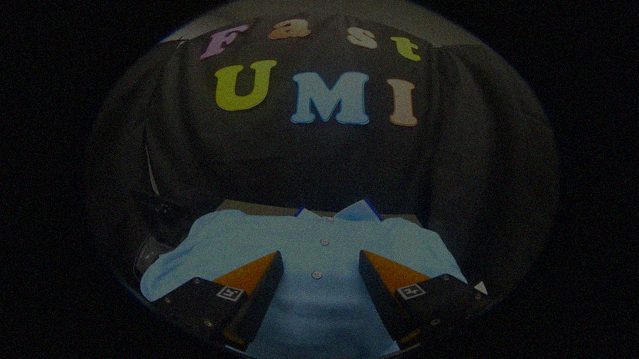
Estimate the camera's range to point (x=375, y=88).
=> 596 mm
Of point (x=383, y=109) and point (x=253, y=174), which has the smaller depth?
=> point (x=383, y=109)
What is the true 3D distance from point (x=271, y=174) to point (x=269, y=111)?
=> 354 mm
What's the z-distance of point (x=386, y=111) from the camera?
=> 646 mm
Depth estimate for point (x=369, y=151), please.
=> 741 mm
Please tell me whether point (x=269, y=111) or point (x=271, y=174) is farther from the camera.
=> point (x=271, y=174)
